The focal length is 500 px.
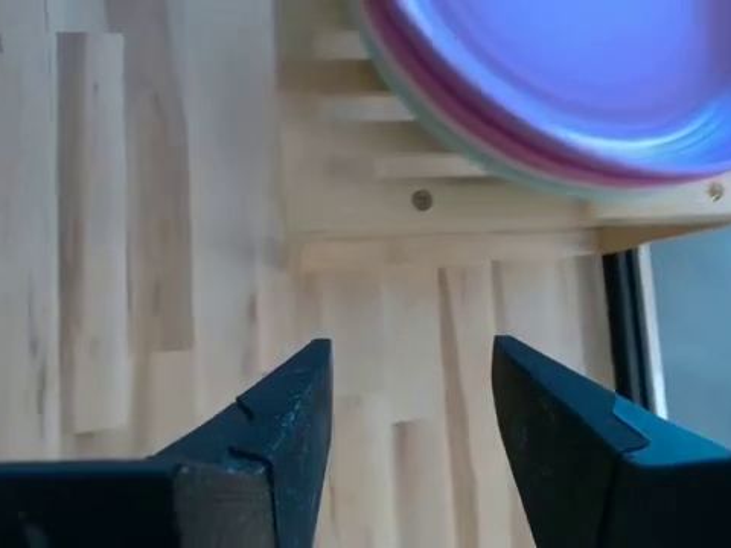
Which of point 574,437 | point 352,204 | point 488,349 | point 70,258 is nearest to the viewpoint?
point 574,437

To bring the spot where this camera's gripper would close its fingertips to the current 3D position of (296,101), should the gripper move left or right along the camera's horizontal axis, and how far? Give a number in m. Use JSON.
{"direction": "left", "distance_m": 0.039}

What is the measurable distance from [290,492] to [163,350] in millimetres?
304

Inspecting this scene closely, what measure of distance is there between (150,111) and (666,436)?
378 mm

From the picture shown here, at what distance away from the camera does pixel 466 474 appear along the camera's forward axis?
0.367 m

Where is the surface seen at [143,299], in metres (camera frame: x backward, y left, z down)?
(-0.343, 0.154, 0.018)

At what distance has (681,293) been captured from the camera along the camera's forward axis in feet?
4.586

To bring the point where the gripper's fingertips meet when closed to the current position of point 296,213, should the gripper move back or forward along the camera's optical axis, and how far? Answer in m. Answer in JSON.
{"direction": "forward", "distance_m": 0.087}

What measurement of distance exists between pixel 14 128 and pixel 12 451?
0.715ft

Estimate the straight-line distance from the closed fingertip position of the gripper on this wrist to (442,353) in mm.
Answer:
272

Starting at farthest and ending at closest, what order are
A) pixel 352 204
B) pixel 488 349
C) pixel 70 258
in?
pixel 488 349 > pixel 70 258 > pixel 352 204

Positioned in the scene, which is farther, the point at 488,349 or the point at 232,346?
the point at 488,349

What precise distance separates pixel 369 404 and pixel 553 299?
0.552 ft

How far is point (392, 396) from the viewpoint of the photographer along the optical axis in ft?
1.194

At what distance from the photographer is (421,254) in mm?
375

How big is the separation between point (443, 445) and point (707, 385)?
1382 millimetres

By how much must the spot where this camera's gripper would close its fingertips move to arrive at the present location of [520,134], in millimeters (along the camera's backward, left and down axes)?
(-40, -36, -61)

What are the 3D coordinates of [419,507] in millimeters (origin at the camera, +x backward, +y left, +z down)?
(-360, -40, 171)

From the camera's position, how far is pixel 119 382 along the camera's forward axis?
33.5 centimetres

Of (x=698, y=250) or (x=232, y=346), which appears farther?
(x=698, y=250)

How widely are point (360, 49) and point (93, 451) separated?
0.304m

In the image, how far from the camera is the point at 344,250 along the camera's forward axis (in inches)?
14.34

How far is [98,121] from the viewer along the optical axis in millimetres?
349

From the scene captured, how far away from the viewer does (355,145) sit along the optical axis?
0.202 m

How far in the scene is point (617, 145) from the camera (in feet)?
0.517

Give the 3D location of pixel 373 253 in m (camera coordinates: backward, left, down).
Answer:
(-0.368, -0.006, -0.015)

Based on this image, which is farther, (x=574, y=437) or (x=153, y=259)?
(x=153, y=259)
